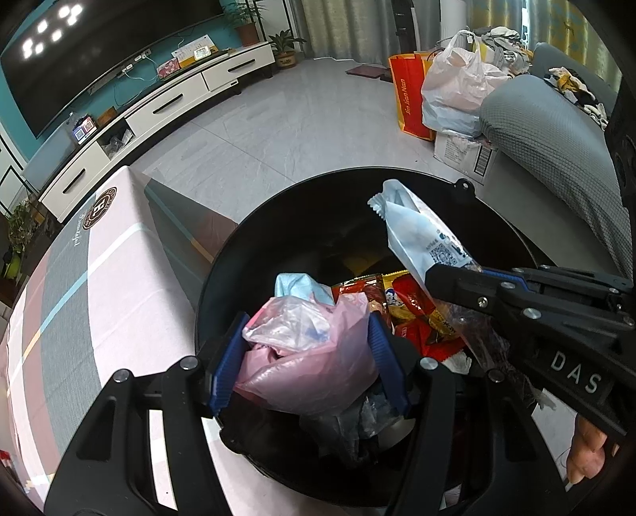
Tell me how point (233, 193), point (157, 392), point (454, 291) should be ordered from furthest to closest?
point (233, 193) → point (454, 291) → point (157, 392)

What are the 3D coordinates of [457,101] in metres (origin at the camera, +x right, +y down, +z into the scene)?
(0.431, -0.442, 0.504)

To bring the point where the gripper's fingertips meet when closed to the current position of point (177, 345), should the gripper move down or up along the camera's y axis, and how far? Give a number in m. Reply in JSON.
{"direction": "down", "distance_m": 0.024}

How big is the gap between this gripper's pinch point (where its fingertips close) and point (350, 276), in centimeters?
9.9

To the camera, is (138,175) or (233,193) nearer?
(138,175)

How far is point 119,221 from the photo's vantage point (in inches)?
8.64

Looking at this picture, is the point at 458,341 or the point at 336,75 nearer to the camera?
the point at 458,341

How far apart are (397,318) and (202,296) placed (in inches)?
5.60

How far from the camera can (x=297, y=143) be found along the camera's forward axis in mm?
933

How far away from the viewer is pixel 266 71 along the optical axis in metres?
1.54

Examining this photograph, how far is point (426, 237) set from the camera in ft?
0.38

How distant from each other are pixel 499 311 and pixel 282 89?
1723mm

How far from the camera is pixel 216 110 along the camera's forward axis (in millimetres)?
1365

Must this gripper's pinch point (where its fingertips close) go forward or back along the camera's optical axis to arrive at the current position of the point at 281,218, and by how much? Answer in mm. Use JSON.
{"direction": "forward", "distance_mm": 48}

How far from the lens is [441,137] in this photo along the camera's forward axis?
662mm

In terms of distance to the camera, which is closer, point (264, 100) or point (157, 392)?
point (157, 392)

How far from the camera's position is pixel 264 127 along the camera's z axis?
42.25 inches

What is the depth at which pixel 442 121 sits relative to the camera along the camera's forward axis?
59.9 cm

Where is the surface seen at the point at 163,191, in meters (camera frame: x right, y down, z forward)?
(-0.268, -0.116, 0.386)

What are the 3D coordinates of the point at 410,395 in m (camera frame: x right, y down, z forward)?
(0.031, 0.043, 0.060)

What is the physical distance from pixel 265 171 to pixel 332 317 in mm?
855

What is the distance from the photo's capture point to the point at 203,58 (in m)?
1.20

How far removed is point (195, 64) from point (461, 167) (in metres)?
1.71

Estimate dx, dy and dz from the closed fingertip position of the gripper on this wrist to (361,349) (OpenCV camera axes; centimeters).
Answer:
(2.3, 0.6, -3.3)

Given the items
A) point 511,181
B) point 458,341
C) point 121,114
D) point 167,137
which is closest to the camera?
point 458,341

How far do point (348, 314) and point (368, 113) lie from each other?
1.17 m

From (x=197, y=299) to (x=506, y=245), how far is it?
0.814 ft
